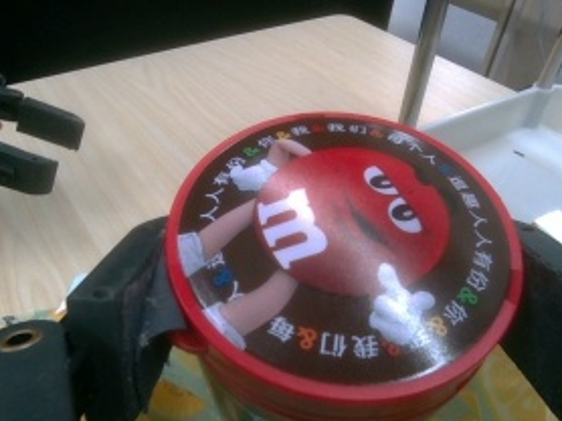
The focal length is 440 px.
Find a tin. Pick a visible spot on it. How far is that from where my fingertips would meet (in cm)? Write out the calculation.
Where the fingertips would meet: pixel (325, 235), depth: about 11.2 cm
Tin: pixel (344, 262), depth: about 7.6 cm
Ahead = object depth - fingertip depth = 7.6 - 11.2 = -3.6 cm
Right of the fingertips: about 0.0 cm
Down from the fingertips: about 0.2 cm
Distance = sqrt(ahead^2 + right^2 + down^2) = sqrt((-3.6)^2 + 0.0^2 + 0.2^2) = 3.6 cm
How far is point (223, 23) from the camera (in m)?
1.038
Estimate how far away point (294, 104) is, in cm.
46.8
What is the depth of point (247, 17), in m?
1.074
